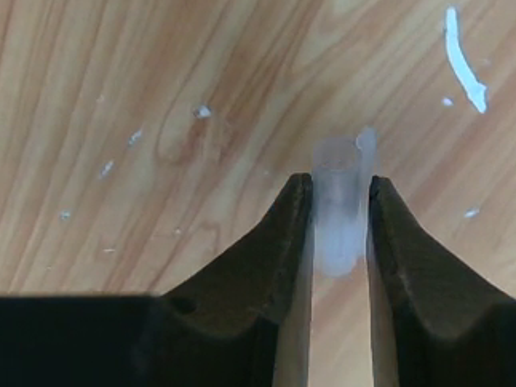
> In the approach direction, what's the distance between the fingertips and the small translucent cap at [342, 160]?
0.2 in
